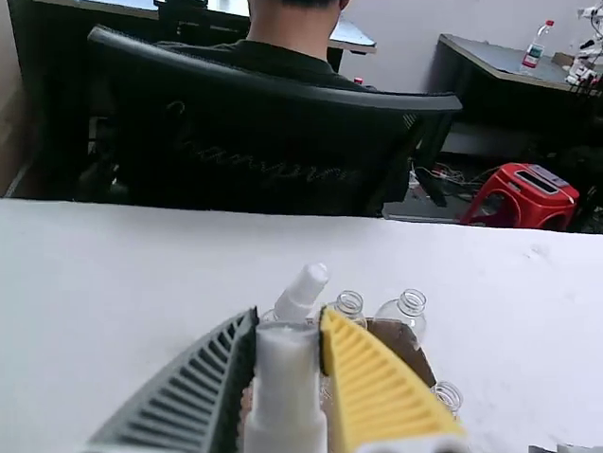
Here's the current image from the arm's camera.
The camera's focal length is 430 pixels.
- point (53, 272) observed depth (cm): 42.2
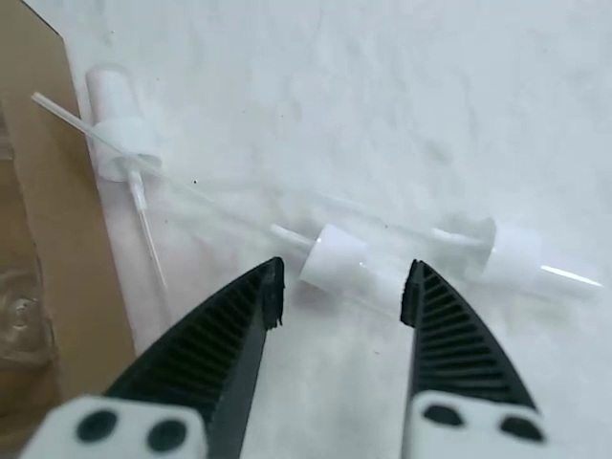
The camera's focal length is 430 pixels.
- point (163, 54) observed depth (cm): 20.8
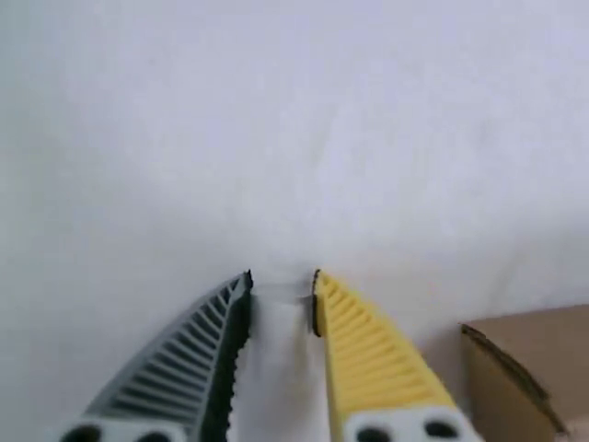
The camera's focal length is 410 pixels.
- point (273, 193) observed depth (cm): 13.3
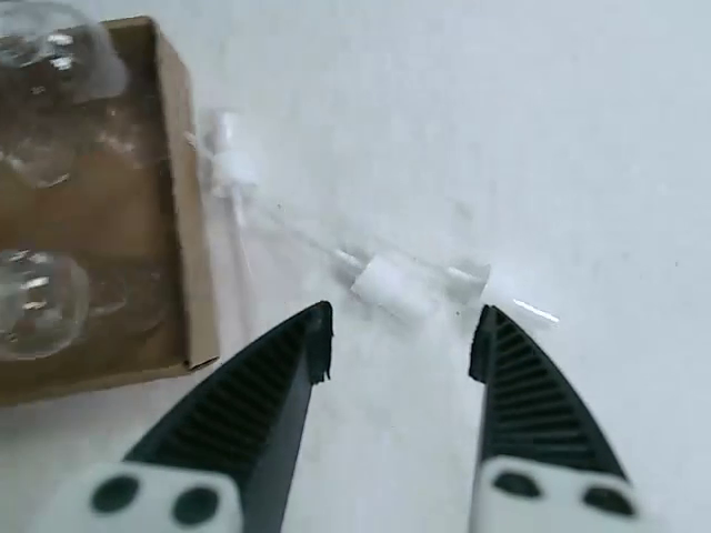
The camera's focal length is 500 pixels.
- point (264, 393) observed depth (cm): 10.3
